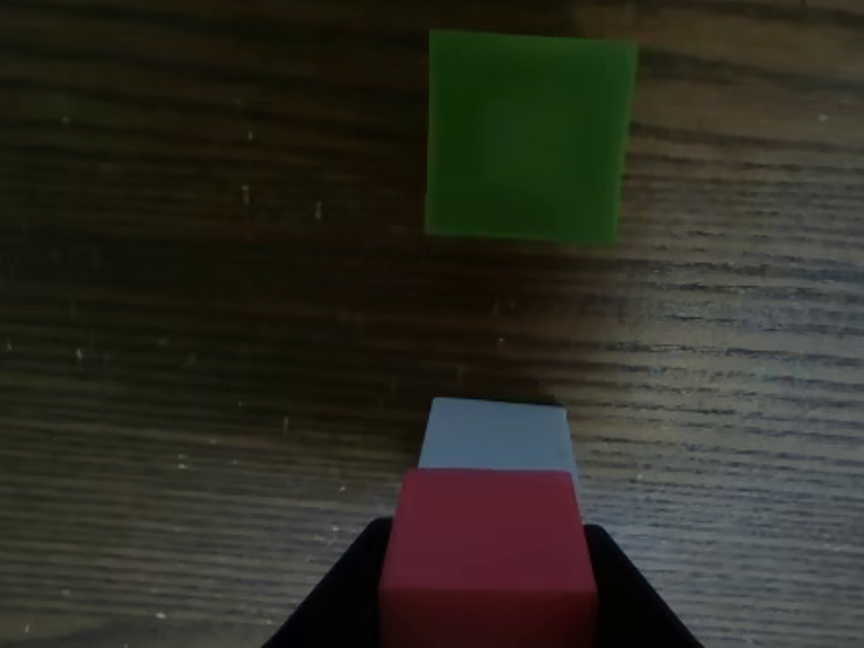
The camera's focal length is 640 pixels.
Based on this photo, what's the distance between the green cube at (529, 136) and the wooden counter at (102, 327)? A rough figure will do.
Straight-line distance, the green cube at (529, 136) to the wooden counter: 9 cm.
Which one is closer up, the wooden counter or the green cube at (529, 136)?
Between the wooden counter and the green cube at (529, 136), the one closer to the camera is the green cube.
Taking depth into account, what's the distance between the blue cube at (496, 439) and the red cube at (488, 570)? A rough figure will do.
The segment joining the blue cube at (496, 439) and the red cube at (488, 570) has a length of 3 cm.
